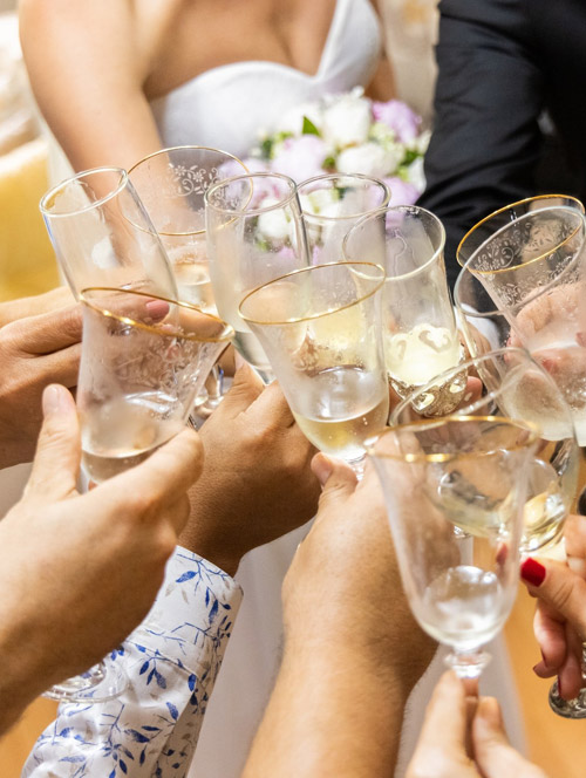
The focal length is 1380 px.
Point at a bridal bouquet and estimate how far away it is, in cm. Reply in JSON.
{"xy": [349, 143], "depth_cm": 163.9}
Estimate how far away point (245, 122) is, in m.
1.85
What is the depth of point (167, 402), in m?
0.90
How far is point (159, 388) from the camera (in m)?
0.90
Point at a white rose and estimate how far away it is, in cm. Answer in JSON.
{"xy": [369, 159], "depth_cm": 160.3}
